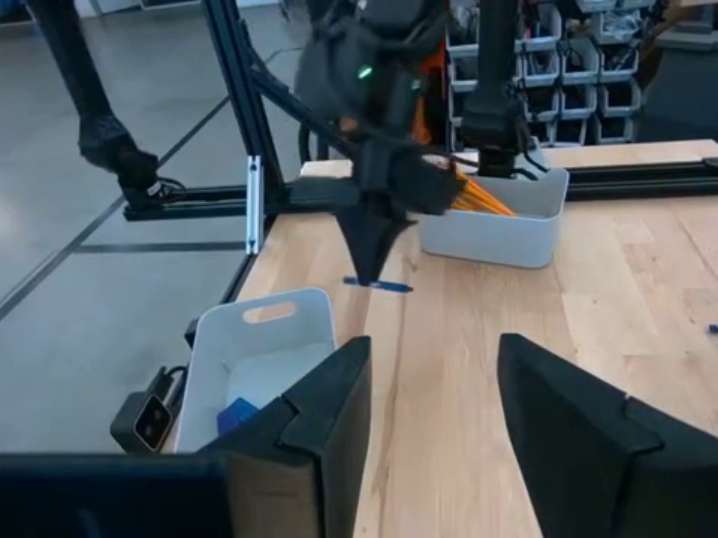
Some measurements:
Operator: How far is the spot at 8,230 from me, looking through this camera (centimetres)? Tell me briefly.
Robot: The distance between the lens and the spot at 8,230 is 281.6 cm.
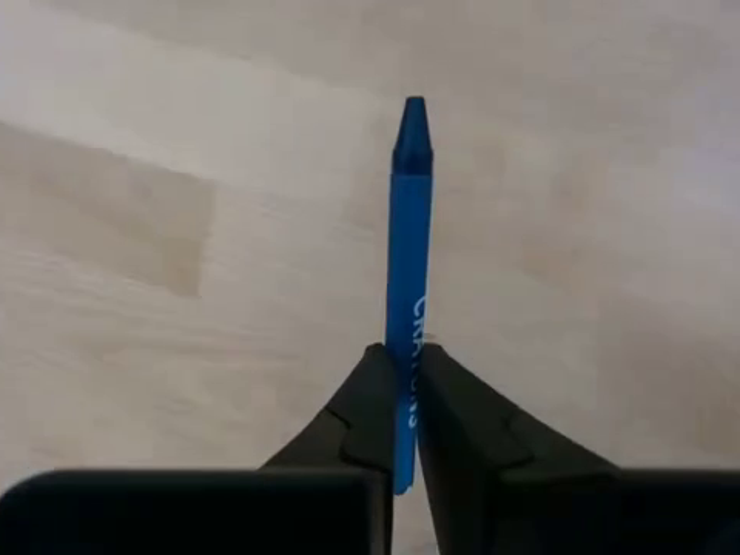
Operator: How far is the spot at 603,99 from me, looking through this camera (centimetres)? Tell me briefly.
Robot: The distance between the lens and the spot at 603,99 is 17.5 cm.
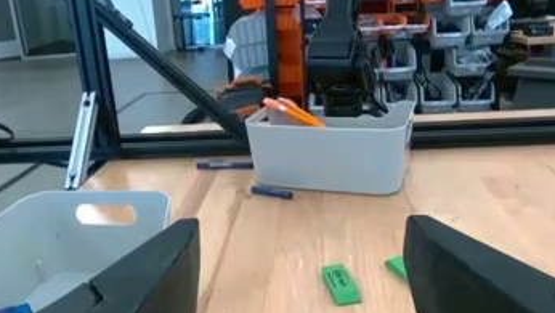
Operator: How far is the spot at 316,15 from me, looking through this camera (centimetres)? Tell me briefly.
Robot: The distance between the lens and the spot at 316,15 is 254.1 cm.
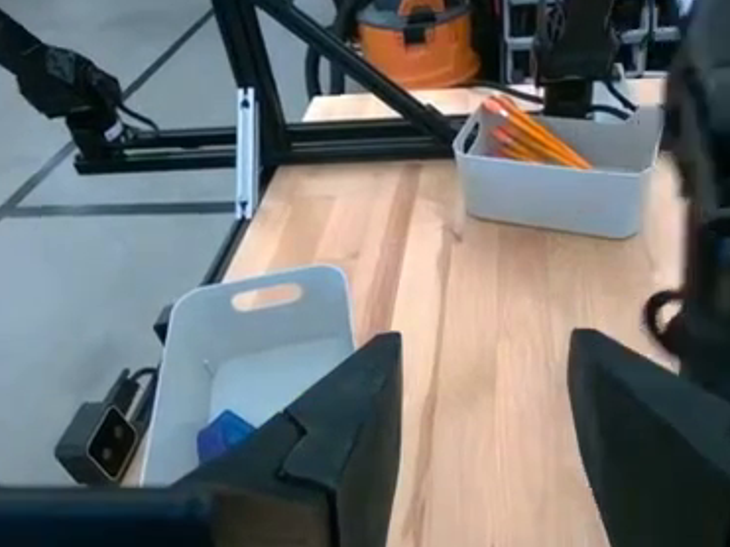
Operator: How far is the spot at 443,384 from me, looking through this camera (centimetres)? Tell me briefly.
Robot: The distance between the lens and the spot at 443,384 is 50.9 cm.
